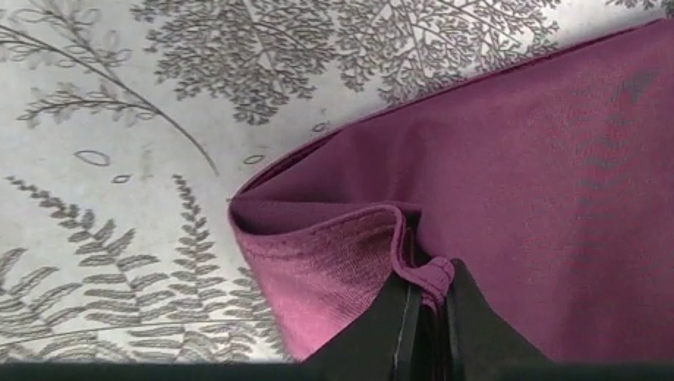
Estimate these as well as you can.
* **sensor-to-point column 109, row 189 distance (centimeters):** 19.3
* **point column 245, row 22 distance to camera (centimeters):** 18.2
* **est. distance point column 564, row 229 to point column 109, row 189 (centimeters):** 14.2
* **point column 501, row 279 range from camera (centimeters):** 20.7
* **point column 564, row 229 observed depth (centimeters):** 20.4
